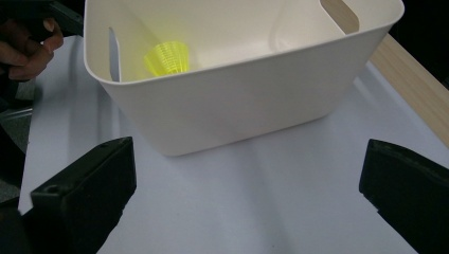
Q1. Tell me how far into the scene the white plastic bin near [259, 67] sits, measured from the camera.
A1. roughly 16.8 cm

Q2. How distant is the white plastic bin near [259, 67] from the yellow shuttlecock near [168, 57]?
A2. roughly 17.2 cm

